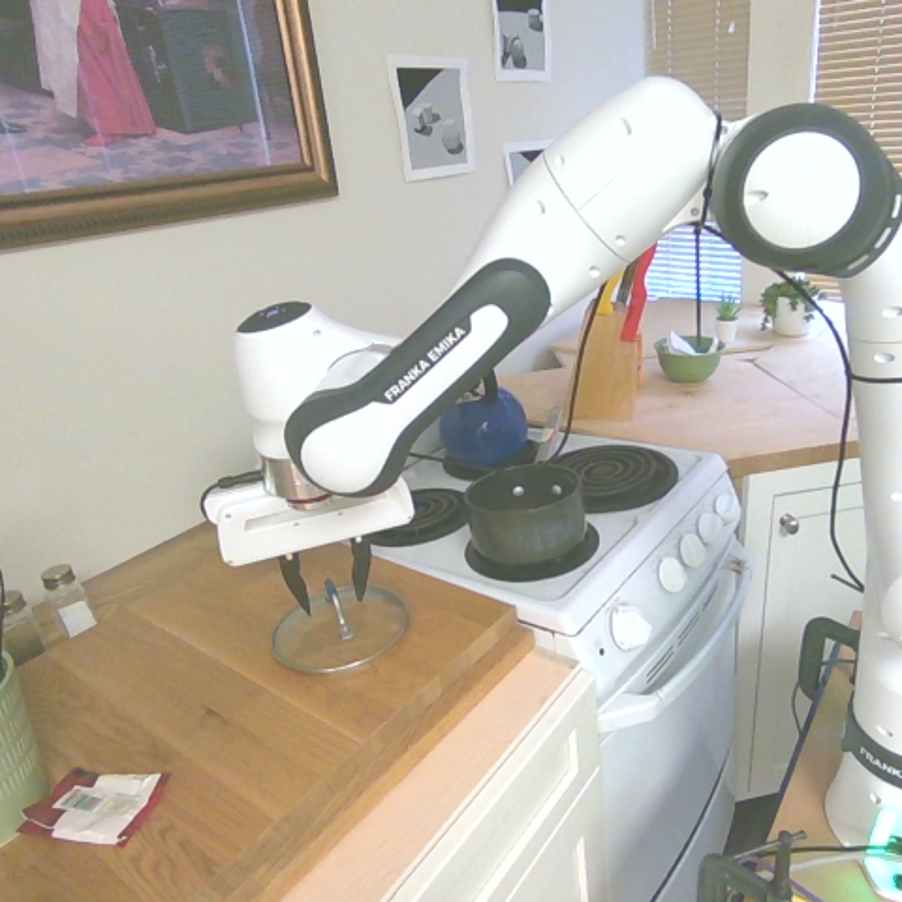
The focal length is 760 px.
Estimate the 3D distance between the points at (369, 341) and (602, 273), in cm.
22.7
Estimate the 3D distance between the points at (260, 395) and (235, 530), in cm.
15.7
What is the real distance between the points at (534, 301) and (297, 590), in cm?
44.9
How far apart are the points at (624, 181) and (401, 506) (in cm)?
42.1
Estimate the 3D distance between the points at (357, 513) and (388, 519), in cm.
3.4
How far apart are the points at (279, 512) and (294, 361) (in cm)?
17.5
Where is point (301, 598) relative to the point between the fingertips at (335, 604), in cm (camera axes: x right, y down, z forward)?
-2.9, -1.3, -3.3
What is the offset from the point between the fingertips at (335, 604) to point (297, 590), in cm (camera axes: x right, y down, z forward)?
-3.1, -2.2, -4.0
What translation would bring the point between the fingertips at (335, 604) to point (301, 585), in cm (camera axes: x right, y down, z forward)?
-2.6, -2.9, -4.2
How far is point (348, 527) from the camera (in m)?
0.800
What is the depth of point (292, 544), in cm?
78.5
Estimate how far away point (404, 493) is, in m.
0.800
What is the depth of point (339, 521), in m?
0.793
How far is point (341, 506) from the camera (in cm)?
78.8
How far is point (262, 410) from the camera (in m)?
0.690
